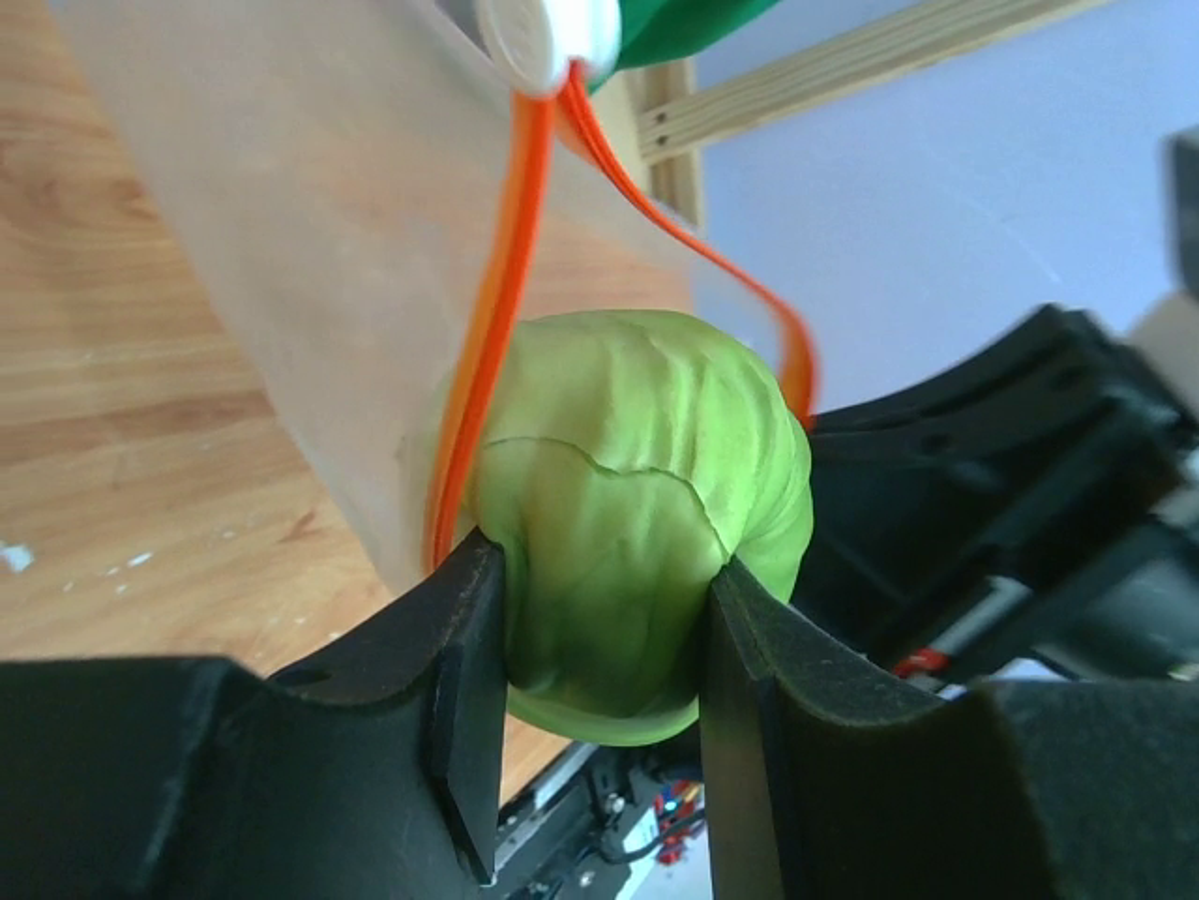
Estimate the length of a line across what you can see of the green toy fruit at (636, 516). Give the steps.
Real span ≈ 8.1 cm
Endpoints: (570, 738), (696, 320)
Span in the image = √((696 - 570)² + (738 - 320)²) = 437 px
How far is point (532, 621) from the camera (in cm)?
12.1
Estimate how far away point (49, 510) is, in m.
0.269
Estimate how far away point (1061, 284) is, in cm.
63.9
